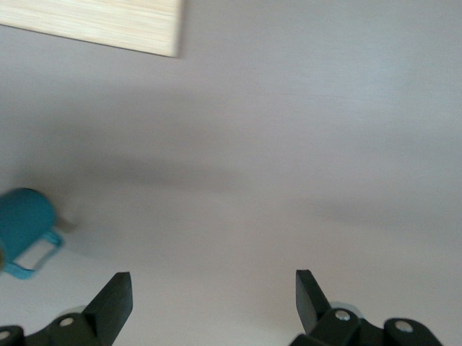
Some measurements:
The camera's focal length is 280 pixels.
**Question:** distance left right from fingers to the cup at pixel 25,227 (mm)?
**Answer:** left 234

**Question:** tcp to the cup at pixel 25,227 along the approach axis, how far
In mm, please. Leave out the unit.
**Answer:** 166

